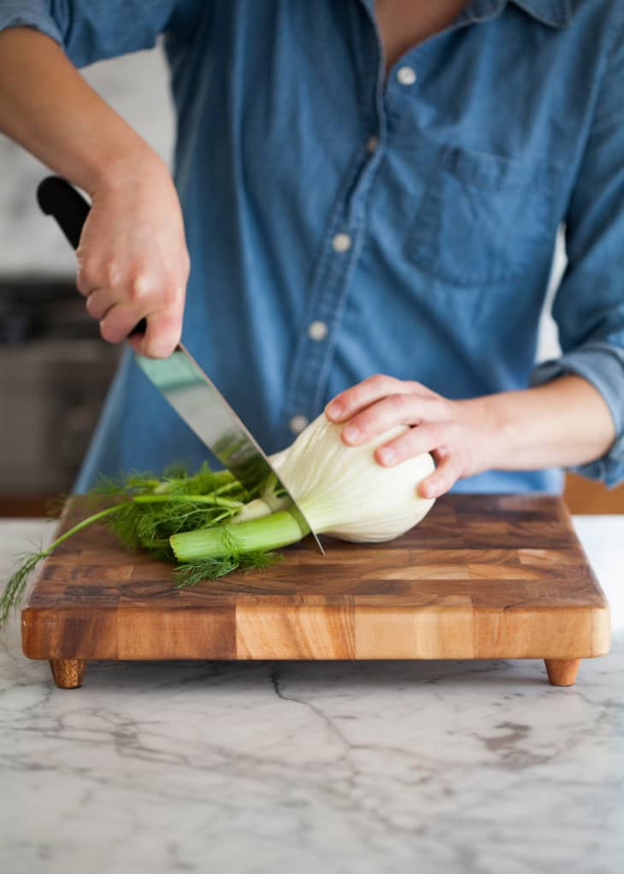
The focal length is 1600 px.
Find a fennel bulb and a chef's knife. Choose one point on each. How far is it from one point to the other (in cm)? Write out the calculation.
Fennel bulb: pixel (322, 498), depth ≈ 109.1 cm
Chef's knife: pixel (181, 373), depth ≈ 111.2 cm
Offset across the image ≈ 13.0 cm
Depth offset = 111.2 − 109.1 = 2.1 cm
Distance = √(offset across the image² + depth offset²) = √(13.0² + 2.1²) = 13.2 cm
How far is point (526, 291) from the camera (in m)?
1.32
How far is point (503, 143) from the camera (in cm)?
127.4
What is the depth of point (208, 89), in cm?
133.9
